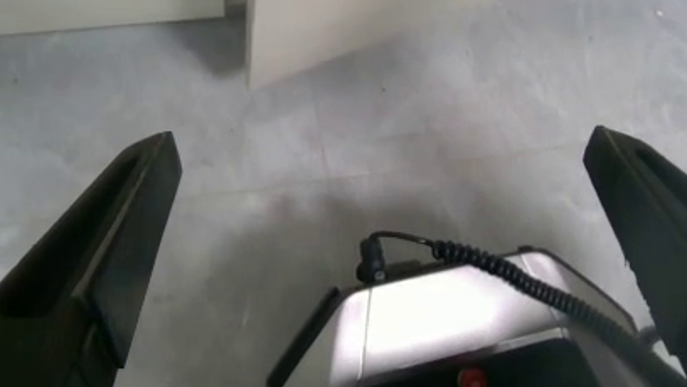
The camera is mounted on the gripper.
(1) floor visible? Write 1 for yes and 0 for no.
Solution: 1
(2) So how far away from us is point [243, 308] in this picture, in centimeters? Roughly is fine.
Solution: approx. 78 cm
